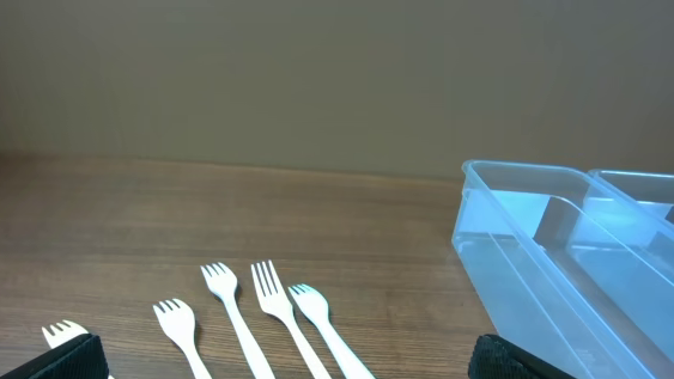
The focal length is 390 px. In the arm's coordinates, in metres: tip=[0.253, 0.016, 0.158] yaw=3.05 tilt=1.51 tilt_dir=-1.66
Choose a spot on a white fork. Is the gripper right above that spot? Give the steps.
White fork: at (275, 305)
Going straight down, the gripper lands: below the image
Offset right in the image ≈ -0.004 m
Offset up in the image ≈ 0.195 m
Image right, in the arm's axes = (cos(yaw), sin(yaw)) = (cos(3.05), sin(3.05)) = (-0.996, 0.091)
Image up, in the arm's axes = (-sin(yaw), cos(yaw)) = (-0.091, -0.996)
Move = offset right · image right + offset up · image up = -0.004 · (-0.996, 0.091) + 0.195 · (-0.091, -0.996) = (-0.014, -0.195) m
Goal = tip + move = (0.253, 0.016) + (-0.014, -0.195) = (0.239, -0.179) m
Length of the move = √((-0.014)² + (-0.195)²) = 0.196 m
Lined up (within 0.02 m)? 0.196 ≥ 0.02, so no
